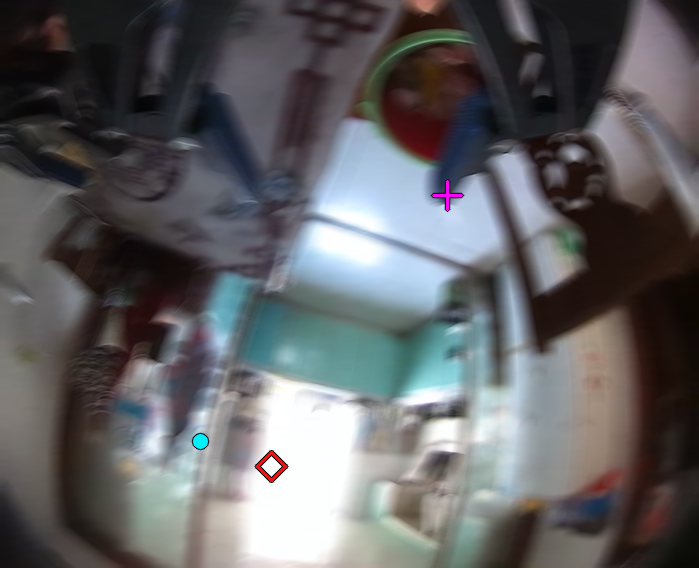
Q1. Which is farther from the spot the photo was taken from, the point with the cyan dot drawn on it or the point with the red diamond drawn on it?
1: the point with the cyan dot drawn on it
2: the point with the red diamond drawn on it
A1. 2

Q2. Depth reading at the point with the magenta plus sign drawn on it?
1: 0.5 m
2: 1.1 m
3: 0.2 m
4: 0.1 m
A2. 4

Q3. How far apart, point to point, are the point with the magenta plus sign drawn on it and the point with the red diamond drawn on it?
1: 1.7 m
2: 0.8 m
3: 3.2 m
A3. 3

